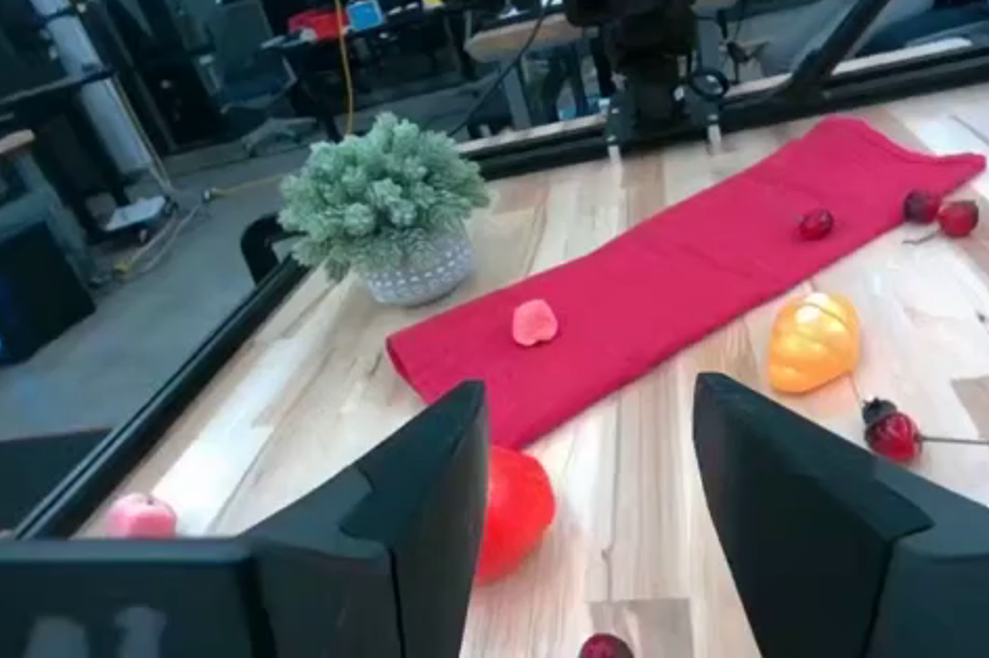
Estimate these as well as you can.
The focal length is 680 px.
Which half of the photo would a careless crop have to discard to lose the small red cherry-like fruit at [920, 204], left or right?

right

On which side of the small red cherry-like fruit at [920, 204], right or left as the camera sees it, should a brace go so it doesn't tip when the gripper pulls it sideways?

left

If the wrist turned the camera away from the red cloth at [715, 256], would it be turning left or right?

left

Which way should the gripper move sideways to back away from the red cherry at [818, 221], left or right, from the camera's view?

left

